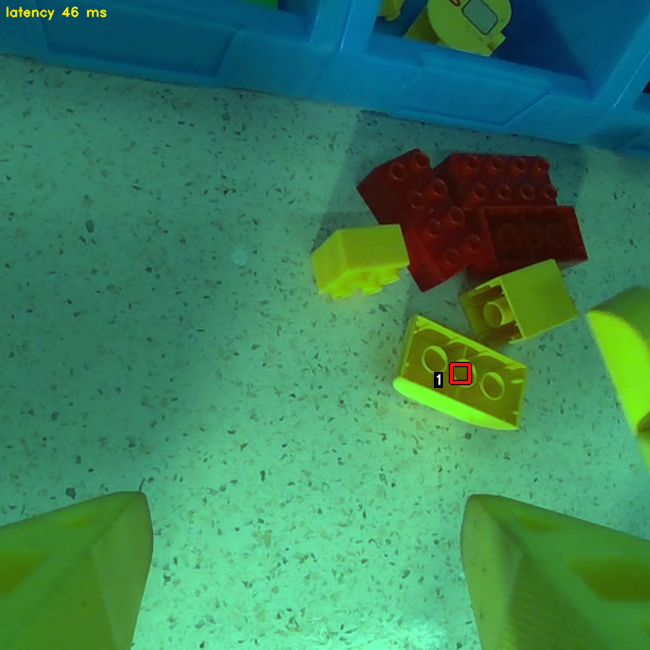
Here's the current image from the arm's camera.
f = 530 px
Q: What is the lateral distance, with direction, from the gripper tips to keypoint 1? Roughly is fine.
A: 7 centimeters right
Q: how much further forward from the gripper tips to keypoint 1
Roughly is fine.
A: Approx. 14 centimeters
